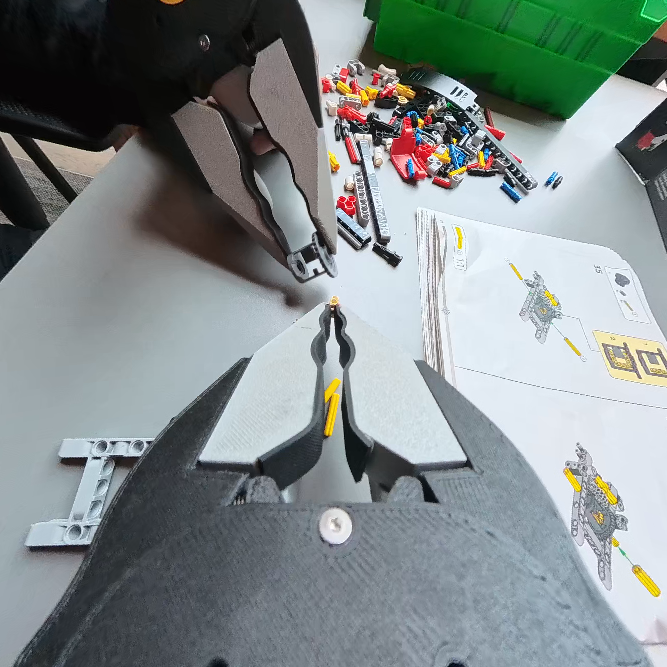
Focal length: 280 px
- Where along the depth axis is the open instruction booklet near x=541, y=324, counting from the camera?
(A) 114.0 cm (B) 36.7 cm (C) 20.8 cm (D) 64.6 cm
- C
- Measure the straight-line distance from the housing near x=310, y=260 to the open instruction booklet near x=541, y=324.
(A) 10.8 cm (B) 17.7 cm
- B
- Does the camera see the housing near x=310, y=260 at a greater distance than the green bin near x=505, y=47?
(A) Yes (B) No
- B
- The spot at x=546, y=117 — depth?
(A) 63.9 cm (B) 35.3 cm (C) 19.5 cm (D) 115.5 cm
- B
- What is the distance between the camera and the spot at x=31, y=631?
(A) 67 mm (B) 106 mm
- B
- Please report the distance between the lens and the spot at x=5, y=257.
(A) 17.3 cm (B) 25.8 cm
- B
